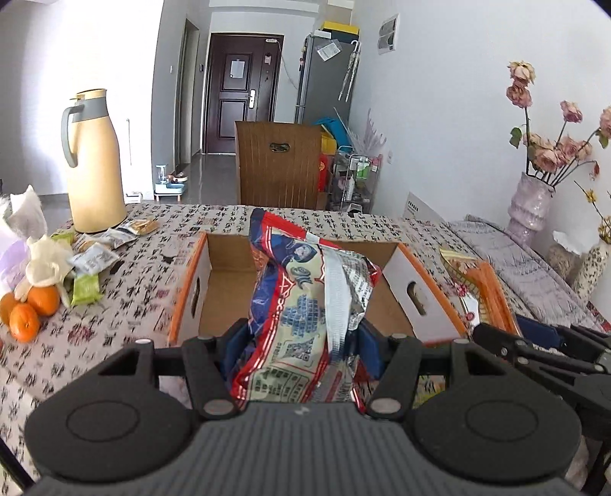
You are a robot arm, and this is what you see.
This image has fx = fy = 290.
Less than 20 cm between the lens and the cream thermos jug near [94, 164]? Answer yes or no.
No.
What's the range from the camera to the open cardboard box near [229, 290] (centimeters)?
About 42.3 cm.
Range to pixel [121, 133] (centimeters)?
About 216.0 cm.
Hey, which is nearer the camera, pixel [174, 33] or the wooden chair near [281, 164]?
The wooden chair near [281, 164].
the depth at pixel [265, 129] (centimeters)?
About 113.5 cm.
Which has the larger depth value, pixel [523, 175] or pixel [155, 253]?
Pixel [523, 175].
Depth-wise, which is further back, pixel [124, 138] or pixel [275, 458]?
Pixel [124, 138].
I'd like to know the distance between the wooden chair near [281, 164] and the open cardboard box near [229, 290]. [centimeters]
About 89.1 cm.
